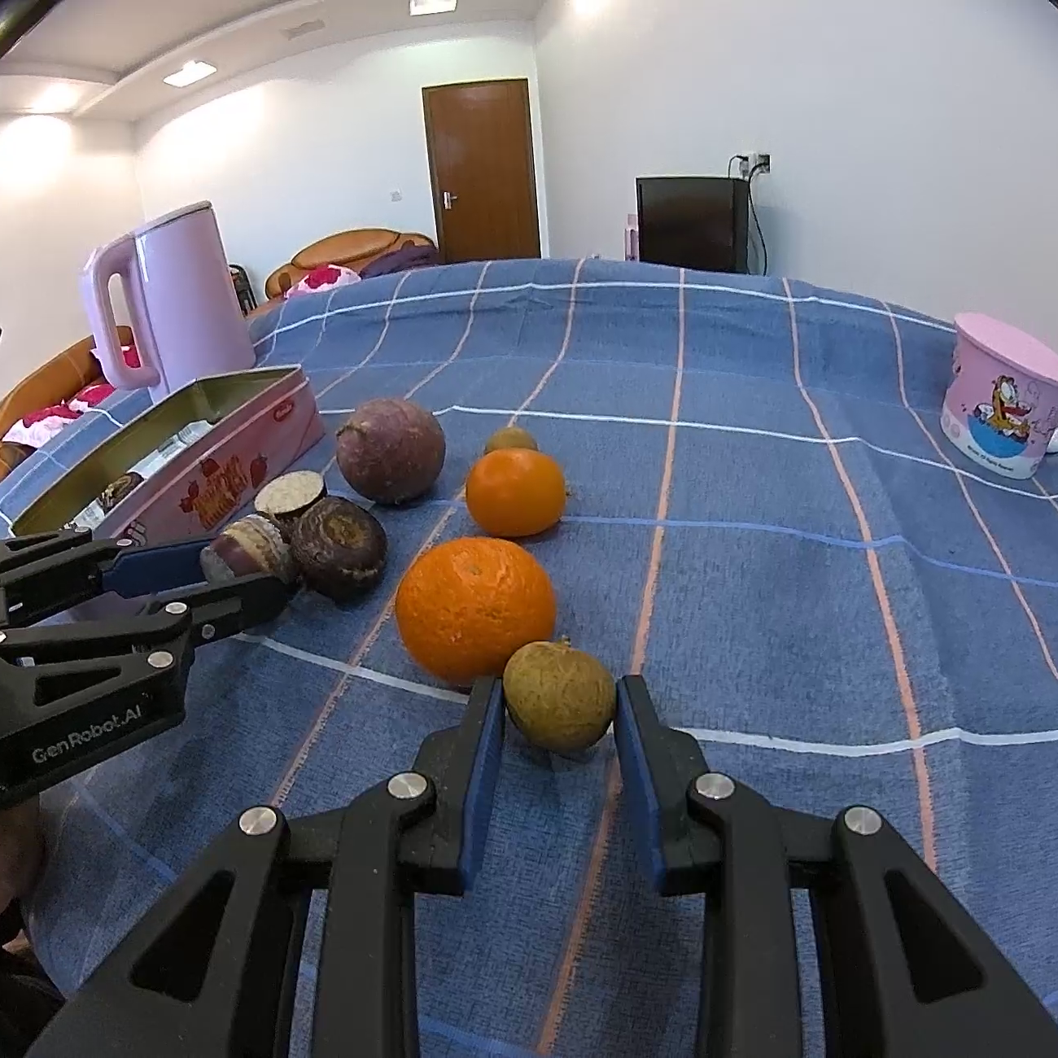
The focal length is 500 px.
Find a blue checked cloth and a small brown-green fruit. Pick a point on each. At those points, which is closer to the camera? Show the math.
Blue checked cloth: pixel (793, 570), depth ≈ 16.9 cm
Small brown-green fruit: pixel (557, 694), depth ≈ 10.6 cm
Comparison: 10.6 < 16.9
Closer to the camera: small brown-green fruit
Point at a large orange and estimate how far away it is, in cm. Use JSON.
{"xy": [474, 607], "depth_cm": 12.7}
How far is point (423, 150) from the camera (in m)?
2.925
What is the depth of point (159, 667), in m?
0.090
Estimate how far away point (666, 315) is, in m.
0.346
